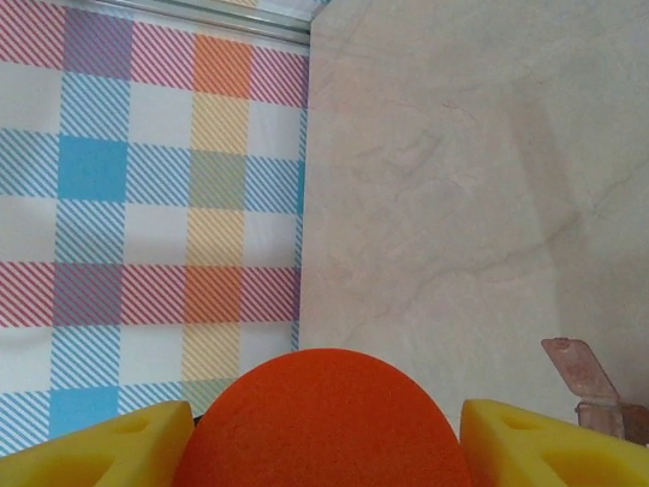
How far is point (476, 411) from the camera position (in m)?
0.085

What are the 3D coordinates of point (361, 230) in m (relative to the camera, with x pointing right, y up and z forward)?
(0.042, 0.015, 0.542)

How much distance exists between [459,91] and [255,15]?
1.468 ft

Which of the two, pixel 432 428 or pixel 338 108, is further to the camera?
pixel 338 108

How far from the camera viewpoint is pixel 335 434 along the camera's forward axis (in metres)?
0.079

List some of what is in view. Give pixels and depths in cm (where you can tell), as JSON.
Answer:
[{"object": "round cap", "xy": [322, 445], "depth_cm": 7.8}, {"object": "clear reddish lid", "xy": [581, 373]}, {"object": "plaid wall", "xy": [118, 199], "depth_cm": 66.6}]

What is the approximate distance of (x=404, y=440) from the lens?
0.078m

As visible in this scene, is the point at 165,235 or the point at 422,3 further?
the point at 165,235

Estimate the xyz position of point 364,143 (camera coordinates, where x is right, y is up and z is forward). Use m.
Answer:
(0.046, 0.114, 0.542)

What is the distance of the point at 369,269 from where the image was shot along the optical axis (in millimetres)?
521

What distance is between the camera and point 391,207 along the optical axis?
1.588 feet

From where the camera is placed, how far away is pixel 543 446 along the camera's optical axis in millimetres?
70

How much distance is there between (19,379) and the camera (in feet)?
2.022

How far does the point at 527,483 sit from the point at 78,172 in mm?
698

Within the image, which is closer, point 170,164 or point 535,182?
point 535,182

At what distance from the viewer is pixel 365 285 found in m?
0.525

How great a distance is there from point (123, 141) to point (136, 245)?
15.0 centimetres

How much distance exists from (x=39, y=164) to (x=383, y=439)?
68.8cm
